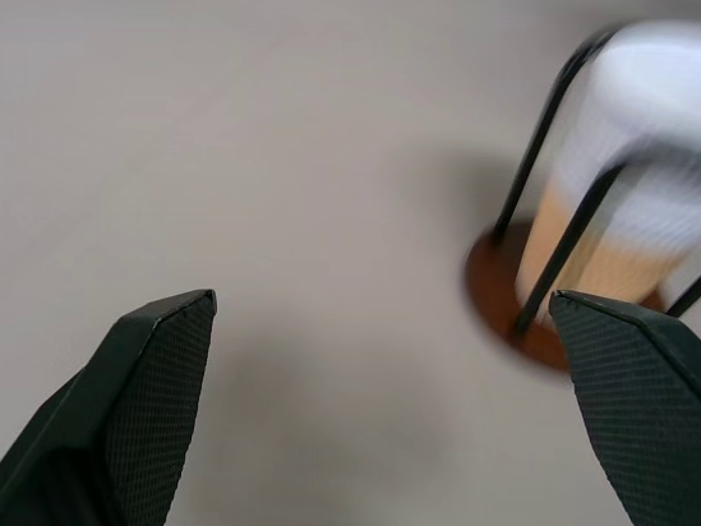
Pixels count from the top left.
distance from camera to the point at (690, 480) (centimetres): 7
the point at (682, 210) camera range (centimetres): 18
closest between the point at (602, 190) and the point at (613, 358): point at (613, 358)
depth to the point at (503, 244) (centimetres): 29
